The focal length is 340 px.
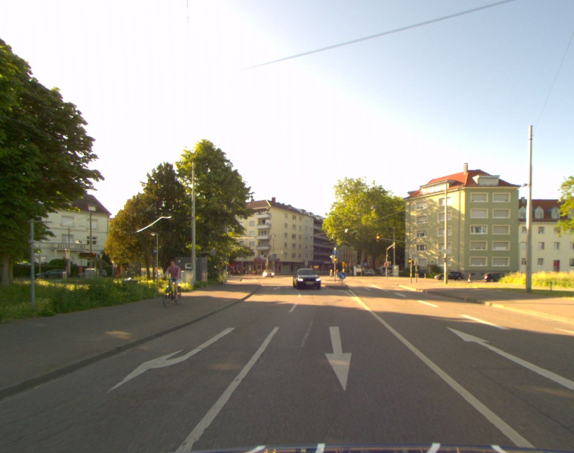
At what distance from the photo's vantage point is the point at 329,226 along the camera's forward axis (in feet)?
234

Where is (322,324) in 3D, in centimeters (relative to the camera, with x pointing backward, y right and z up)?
(-1089, 122, -327)

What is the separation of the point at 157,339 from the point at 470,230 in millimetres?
62159

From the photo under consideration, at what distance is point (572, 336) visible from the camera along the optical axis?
878 cm

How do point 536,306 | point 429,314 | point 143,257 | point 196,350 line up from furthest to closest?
point 143,257, point 536,306, point 429,314, point 196,350

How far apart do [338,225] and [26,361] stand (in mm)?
66715

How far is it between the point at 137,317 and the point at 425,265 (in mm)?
63652

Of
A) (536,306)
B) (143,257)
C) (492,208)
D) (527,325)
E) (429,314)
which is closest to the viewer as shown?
(527,325)

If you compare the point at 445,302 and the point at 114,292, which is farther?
the point at 445,302

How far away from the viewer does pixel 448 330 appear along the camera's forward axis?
954 centimetres

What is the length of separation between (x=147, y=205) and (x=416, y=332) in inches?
1128

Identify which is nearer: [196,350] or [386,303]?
[196,350]

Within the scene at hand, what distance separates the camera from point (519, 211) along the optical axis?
5807cm

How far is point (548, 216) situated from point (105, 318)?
7213 centimetres

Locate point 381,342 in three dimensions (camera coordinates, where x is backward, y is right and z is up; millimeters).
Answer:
(-8031, 2398, -2892)

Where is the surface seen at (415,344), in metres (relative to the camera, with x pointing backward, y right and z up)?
(-7.68, 3.15, -2.85)

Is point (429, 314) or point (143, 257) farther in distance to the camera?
point (143, 257)

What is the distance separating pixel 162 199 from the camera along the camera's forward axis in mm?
34105

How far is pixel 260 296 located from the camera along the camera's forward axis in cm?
2153

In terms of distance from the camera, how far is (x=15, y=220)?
22.6 metres

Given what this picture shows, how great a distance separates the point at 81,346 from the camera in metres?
7.59

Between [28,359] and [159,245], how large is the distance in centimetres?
2795

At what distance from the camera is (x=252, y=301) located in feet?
60.2
